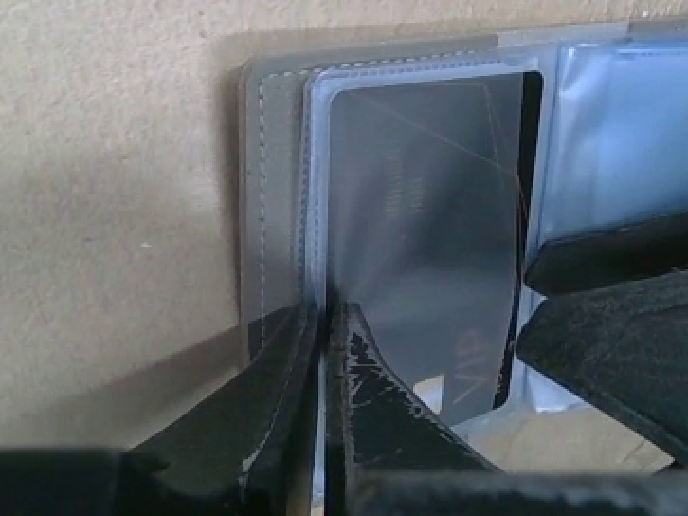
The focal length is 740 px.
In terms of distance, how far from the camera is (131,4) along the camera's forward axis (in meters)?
0.118

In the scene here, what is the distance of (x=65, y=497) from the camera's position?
0.033 meters

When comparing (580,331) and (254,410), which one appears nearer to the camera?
(254,410)

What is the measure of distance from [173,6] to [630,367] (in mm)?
102

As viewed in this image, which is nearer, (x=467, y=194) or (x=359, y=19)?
(x=359, y=19)

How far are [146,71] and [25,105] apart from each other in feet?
0.065

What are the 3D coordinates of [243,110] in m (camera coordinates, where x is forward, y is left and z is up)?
(0.132, 0.018, 0.026)

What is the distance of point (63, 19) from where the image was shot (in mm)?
114

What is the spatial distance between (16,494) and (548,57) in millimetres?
147

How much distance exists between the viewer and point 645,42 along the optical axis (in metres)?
0.169

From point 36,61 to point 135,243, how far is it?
1.40 inches

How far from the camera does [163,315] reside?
141 mm

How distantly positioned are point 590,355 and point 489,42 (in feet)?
0.221

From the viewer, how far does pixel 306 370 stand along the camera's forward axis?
107mm

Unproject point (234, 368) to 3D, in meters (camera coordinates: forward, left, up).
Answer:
(0.153, 0.022, -0.022)

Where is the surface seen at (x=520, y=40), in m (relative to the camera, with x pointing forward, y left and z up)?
(0.155, -0.038, 0.047)

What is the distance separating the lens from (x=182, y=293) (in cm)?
14.1

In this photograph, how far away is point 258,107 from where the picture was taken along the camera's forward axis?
0.431 ft

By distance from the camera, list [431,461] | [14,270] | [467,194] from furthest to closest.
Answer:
[467,194] → [14,270] → [431,461]

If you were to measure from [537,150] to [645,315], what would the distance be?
0.051 m

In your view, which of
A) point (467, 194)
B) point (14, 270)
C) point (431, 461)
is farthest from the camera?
point (467, 194)

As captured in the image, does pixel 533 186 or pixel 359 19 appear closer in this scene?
pixel 359 19

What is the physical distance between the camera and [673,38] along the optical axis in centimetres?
17.3
